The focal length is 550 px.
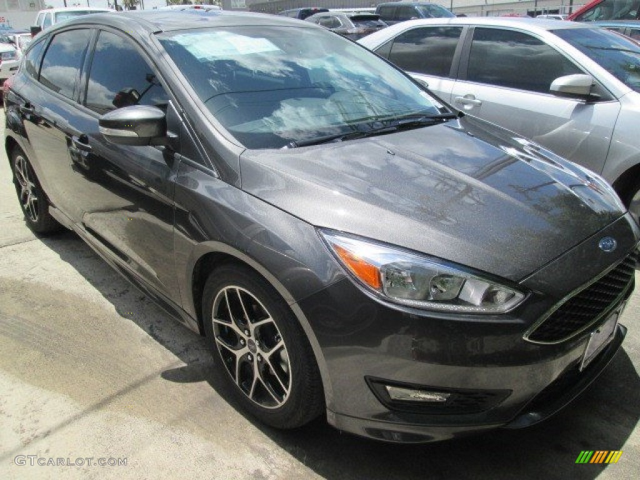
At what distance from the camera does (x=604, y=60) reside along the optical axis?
164 inches

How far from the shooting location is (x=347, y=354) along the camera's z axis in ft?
6.11

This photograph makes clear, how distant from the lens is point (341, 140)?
8.26 feet

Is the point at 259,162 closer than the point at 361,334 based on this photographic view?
No

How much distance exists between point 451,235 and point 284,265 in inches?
23.3

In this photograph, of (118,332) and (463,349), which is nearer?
(463,349)

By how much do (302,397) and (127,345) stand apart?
135 cm

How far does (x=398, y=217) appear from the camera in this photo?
195 cm

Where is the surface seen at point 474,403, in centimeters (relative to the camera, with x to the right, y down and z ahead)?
(53, 56, 189)

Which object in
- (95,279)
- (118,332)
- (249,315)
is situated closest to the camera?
(249,315)

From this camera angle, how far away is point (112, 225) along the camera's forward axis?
9.96 ft

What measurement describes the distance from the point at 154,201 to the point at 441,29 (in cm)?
350

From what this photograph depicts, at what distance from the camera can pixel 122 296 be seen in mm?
3539

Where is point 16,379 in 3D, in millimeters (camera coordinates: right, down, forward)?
(-1509, 692, 2725)

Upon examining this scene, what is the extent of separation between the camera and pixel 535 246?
1.94m

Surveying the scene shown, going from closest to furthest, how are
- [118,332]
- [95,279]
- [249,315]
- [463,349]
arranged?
[463,349]
[249,315]
[118,332]
[95,279]

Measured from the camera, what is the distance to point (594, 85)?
13.1ft

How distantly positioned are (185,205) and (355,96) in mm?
1134

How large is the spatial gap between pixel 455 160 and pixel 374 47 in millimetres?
3385

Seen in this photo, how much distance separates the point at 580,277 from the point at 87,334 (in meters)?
2.56

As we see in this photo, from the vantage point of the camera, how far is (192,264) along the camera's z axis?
7.86 feet

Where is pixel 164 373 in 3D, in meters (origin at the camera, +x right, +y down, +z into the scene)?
(-0.79, 0.67, 2.77)

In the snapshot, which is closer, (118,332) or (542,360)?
(542,360)
